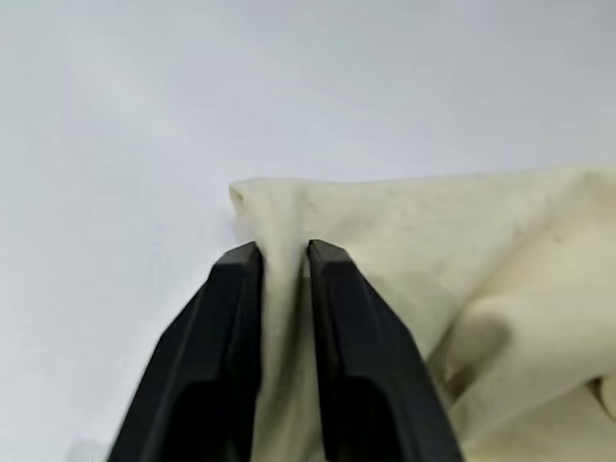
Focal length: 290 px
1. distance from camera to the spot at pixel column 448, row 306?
I'd estimate 0.085 meters.
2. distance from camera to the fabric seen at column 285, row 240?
I'd estimate 0.092 meters.
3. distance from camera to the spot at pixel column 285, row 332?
I'd estimate 0.078 meters.
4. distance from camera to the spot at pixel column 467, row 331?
I'd estimate 0.081 meters.
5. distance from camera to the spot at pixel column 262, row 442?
I'd estimate 0.068 meters.
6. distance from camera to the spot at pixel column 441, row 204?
I'd estimate 0.106 meters.
